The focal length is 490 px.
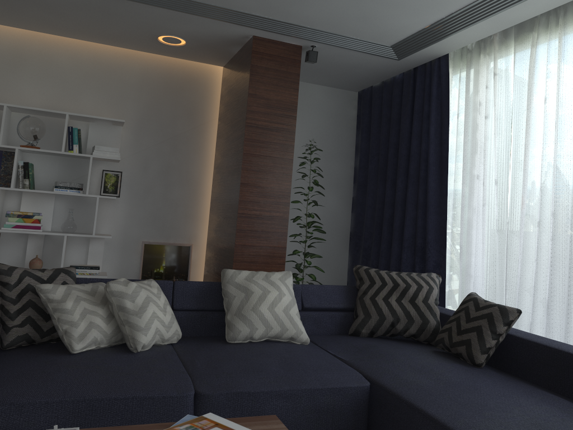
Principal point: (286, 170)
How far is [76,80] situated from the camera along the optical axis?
4.76 meters

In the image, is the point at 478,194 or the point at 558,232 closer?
the point at 558,232

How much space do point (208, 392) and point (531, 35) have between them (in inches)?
127

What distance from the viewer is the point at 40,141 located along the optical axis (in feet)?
15.1

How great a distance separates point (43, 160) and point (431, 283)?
3.59 metres

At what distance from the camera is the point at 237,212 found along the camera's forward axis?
13.3ft

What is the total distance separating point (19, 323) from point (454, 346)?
2253 mm

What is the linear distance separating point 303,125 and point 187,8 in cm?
209

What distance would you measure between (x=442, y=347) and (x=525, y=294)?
913 millimetres

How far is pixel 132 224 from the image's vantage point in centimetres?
486

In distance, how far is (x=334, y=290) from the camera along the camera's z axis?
3.33 m

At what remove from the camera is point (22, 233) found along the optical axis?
4.50m

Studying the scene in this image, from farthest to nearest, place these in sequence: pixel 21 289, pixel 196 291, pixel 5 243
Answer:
pixel 5 243 > pixel 196 291 > pixel 21 289

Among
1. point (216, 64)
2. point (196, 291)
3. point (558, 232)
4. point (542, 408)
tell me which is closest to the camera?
point (542, 408)

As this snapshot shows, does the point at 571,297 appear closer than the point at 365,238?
Yes

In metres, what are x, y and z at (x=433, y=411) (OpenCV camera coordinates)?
(0.59, 0.96, 1.97)

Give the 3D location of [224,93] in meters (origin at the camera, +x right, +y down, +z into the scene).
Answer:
(-0.63, -0.78, 4.99)

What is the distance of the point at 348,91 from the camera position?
5699mm

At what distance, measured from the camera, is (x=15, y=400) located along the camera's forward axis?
178 centimetres

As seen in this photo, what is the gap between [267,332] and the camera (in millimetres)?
2756

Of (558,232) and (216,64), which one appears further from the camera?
(216,64)

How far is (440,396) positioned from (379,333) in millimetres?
998

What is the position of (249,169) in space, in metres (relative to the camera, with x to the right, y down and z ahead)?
(-0.31, -0.01, 4.12)
